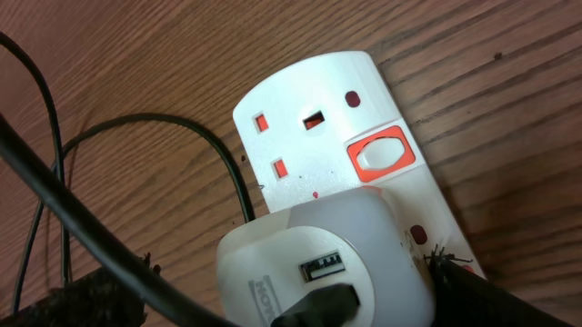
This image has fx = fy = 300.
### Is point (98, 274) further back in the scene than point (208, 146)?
No

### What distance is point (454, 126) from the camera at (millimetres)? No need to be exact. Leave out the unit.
120

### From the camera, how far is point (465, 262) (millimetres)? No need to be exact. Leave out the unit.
101

